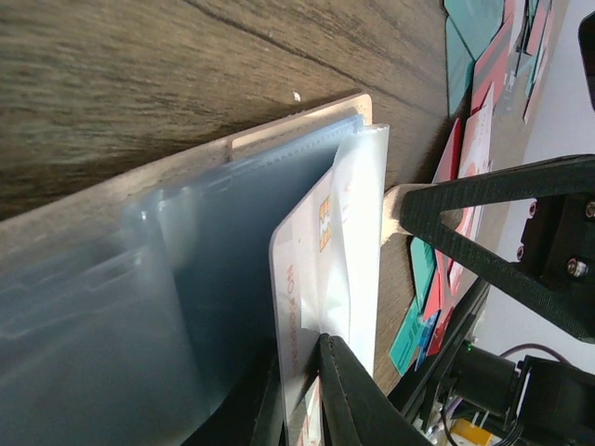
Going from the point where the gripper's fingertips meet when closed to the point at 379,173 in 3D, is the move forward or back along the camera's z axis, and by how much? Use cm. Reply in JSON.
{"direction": "forward", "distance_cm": 2.2}

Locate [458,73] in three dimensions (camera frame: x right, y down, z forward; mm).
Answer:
(79, -76, 180)

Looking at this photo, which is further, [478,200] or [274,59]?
[478,200]

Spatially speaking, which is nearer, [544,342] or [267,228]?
[267,228]

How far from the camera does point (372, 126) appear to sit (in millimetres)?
112

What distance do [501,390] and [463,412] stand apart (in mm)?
88

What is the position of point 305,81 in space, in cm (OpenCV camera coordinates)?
(0.1, -3.4, 8.5)

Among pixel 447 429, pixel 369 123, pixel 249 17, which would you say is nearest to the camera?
pixel 249 17

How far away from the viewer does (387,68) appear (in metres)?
0.117

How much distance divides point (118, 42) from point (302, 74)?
43mm

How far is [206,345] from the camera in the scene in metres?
0.073

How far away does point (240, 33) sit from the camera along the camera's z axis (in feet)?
0.216

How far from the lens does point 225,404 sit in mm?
60

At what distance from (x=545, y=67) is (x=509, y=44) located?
0.324m

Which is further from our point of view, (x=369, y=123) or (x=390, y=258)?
(x=390, y=258)

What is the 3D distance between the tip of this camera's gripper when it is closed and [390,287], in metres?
0.096

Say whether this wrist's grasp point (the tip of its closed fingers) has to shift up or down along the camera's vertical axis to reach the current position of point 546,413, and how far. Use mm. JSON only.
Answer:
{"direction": "down", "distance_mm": 147}

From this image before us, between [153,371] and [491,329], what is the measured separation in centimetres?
77.2

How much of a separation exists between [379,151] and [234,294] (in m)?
0.065

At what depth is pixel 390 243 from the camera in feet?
0.536

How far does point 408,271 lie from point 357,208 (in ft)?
0.347

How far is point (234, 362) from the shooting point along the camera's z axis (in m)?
0.081

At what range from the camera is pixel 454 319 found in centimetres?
42.7

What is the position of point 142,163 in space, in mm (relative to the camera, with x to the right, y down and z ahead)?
(-25, -10, 57)

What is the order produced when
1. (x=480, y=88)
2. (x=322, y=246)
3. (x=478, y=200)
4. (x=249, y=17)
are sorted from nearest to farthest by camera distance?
(x=249, y=17)
(x=322, y=246)
(x=478, y=200)
(x=480, y=88)

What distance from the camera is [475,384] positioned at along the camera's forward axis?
0.403m

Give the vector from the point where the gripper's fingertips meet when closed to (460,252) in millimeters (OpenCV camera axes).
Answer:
(61, -25, 46)
